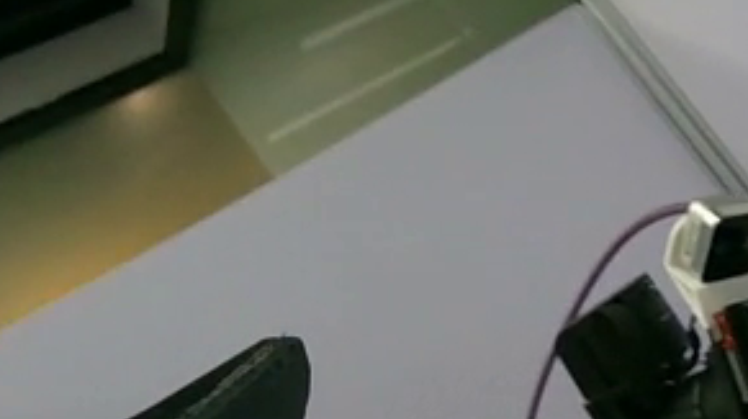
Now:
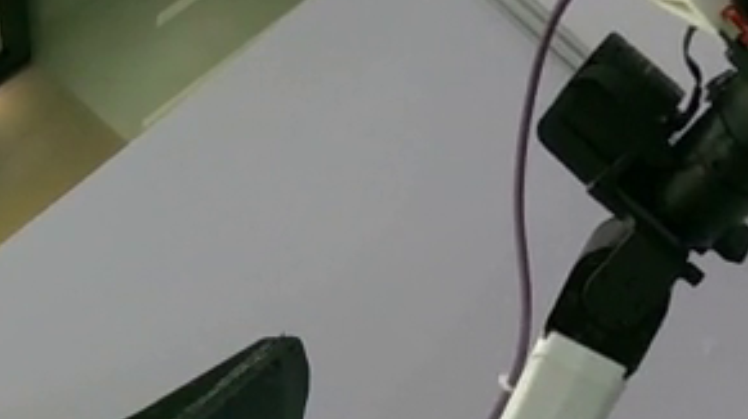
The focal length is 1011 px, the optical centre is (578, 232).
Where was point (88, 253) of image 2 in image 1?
[234, 268]
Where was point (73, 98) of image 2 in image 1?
[216, 105]
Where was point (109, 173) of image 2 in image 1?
[266, 195]
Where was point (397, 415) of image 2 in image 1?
out of view
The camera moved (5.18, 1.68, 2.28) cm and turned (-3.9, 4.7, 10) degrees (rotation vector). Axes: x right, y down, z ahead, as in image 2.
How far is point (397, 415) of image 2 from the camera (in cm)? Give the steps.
Same point in image 1: out of view, so can't triangulate
Depth by eye ≈ 107.8 cm
